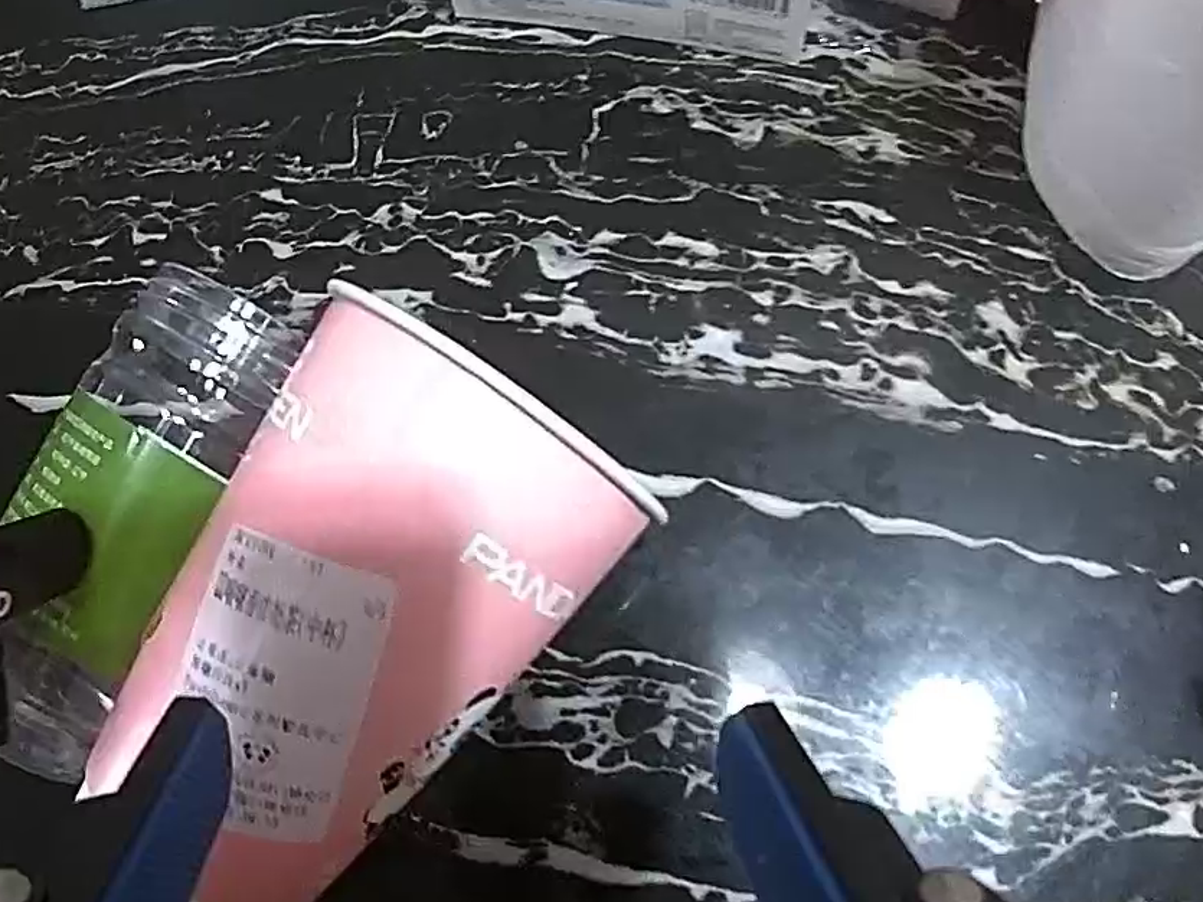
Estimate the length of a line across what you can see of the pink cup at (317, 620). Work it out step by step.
Physical span ~ 6.8 cm
Opposite edges: (209, 523), (453, 744)
Span in the image = sqrt((453 - 209)**2 + (744 - 523)**2) = 329 px
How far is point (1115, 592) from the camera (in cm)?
20.0
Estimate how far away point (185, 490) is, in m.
0.207
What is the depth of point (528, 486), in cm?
16.1
